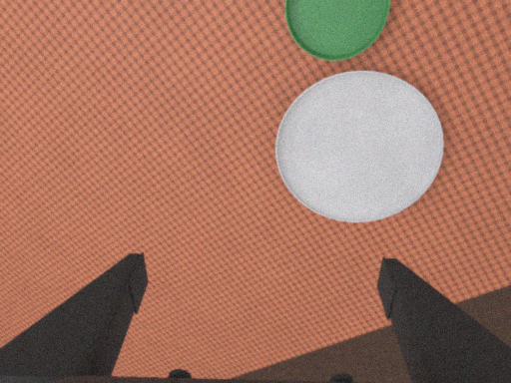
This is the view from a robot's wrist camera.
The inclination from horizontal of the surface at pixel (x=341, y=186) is 0 deg.
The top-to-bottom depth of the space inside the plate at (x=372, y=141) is 1.0 centimeters.
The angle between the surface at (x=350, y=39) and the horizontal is 0 deg.
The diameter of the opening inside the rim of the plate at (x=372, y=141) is 16.3 centimeters.
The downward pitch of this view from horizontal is 60 deg.
